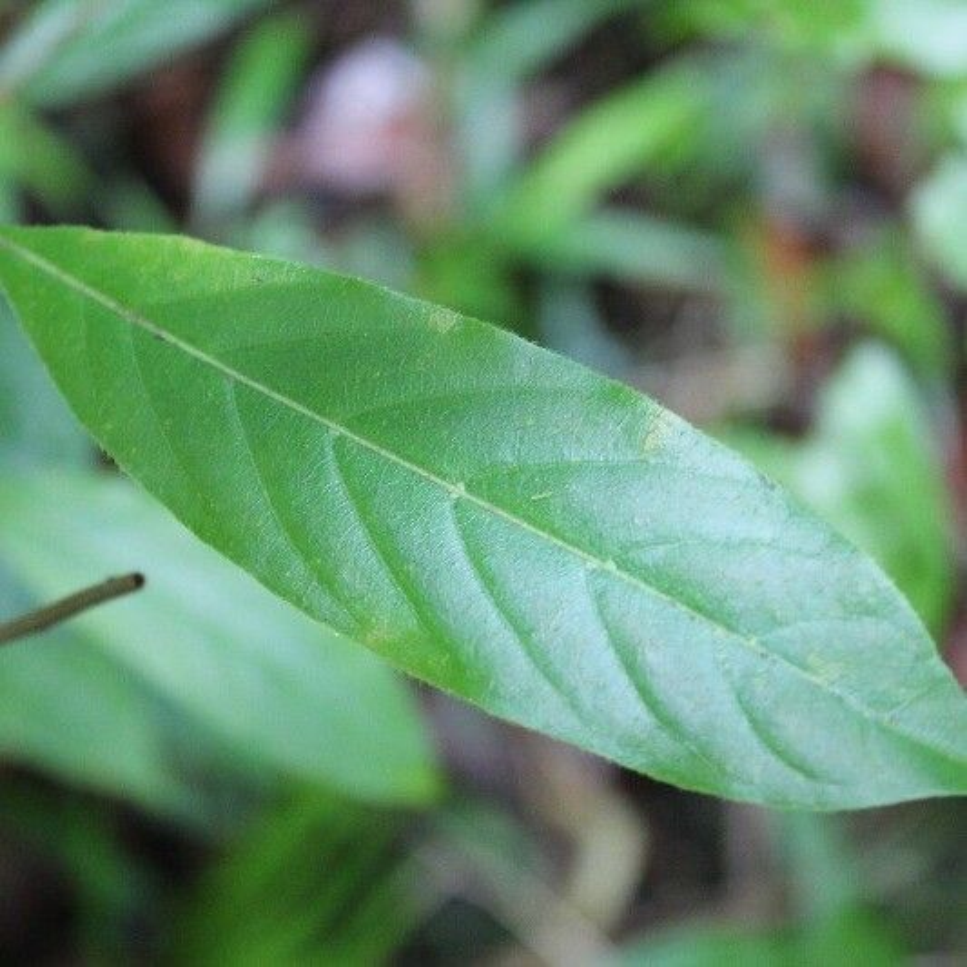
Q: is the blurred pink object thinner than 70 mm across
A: yep
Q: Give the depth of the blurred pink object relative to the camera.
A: ~466 mm
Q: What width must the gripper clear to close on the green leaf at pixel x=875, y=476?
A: ~25 mm
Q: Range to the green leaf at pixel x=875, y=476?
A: ~369 mm
